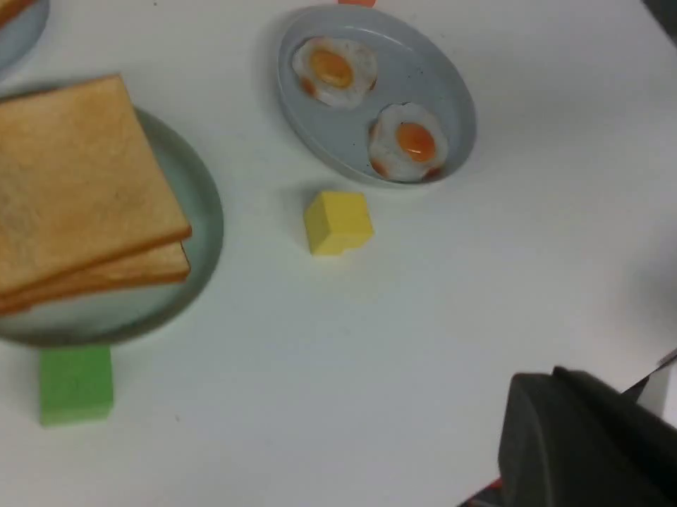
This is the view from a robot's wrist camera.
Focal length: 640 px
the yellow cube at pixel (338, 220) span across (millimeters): 45
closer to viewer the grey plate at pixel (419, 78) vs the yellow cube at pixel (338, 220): yellow cube
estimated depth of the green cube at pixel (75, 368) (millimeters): 328
